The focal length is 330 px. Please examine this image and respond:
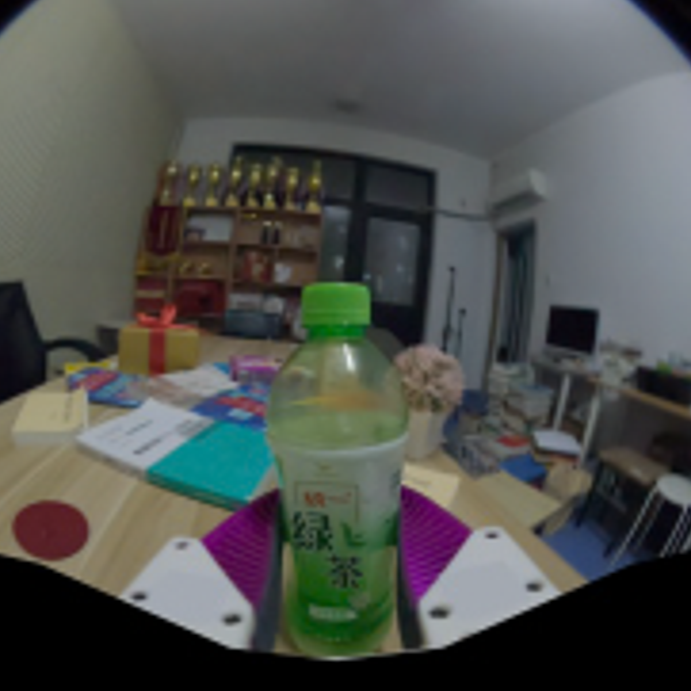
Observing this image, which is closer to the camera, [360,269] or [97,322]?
[97,322]

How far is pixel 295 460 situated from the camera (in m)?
0.100

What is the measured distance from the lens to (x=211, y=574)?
0.071 m

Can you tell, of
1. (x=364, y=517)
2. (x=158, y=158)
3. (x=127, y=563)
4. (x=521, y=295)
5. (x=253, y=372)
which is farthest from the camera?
(x=521, y=295)

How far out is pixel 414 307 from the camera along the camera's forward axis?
362.0 centimetres

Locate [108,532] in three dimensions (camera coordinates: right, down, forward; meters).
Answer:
(-0.201, 0.158, 0.193)

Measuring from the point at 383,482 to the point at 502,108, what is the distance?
3.473m

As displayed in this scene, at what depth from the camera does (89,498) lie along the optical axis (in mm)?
224

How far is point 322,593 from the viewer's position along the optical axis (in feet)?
0.351

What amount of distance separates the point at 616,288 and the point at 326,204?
2849 millimetres

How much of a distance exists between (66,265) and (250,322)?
1422mm

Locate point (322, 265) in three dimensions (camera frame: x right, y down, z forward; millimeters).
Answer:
(-234, -831, 3383)

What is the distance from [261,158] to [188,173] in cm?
78.8

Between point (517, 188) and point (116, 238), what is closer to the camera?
point (116, 238)

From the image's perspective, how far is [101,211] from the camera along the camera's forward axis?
6.143 feet

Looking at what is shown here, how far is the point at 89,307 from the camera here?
201.1cm

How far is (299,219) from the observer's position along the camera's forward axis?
308.9cm

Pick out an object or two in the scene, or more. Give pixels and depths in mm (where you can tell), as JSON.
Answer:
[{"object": "teal book", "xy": [215, 460], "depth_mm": 342}, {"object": "dark red coaster", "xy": [51, 528]}, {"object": "table", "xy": [62, 467]}, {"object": "green-capped bottle", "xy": [337, 475], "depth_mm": 97}]
